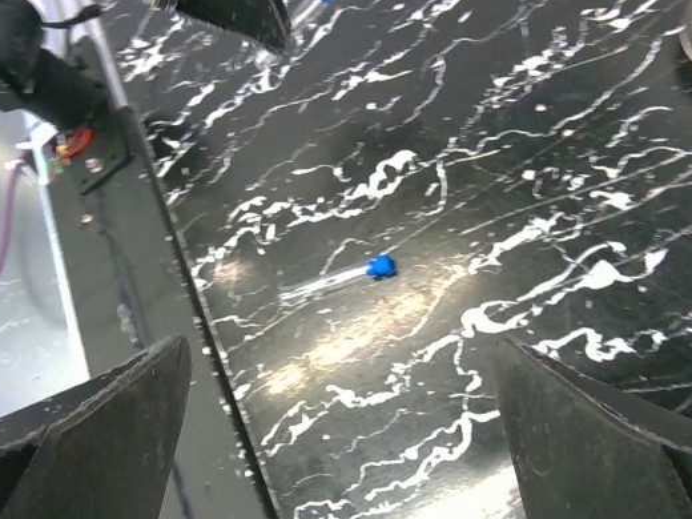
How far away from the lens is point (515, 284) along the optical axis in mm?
323

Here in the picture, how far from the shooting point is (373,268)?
0.355 m

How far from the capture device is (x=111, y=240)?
0.484 metres

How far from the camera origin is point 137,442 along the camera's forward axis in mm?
109

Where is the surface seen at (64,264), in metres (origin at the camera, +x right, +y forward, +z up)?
(-0.272, 0.501, -0.005)

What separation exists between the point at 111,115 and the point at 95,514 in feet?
1.706

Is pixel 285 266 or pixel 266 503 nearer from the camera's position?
pixel 266 503

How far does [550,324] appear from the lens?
0.307 meters

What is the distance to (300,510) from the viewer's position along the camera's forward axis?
33.6cm

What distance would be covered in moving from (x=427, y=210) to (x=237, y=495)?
0.238 m

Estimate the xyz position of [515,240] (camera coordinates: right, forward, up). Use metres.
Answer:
(0.108, 0.331, 0.012)

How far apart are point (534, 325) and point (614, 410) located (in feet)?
0.764

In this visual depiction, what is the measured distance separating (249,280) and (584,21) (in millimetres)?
300

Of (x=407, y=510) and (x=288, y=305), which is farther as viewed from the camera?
(x=288, y=305)

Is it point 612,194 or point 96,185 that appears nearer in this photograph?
point 612,194

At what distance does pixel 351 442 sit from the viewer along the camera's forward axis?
336 millimetres

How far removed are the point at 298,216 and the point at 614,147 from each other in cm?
22.2

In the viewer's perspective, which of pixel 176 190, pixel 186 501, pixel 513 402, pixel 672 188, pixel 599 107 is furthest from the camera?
pixel 176 190

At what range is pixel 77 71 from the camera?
20.75 inches

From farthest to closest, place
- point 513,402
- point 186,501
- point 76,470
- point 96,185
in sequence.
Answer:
point 96,185 > point 186,501 > point 513,402 > point 76,470

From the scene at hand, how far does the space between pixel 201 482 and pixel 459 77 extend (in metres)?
0.349

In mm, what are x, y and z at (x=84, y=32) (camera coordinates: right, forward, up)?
(-302, 607, 262)

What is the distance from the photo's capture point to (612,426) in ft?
0.268
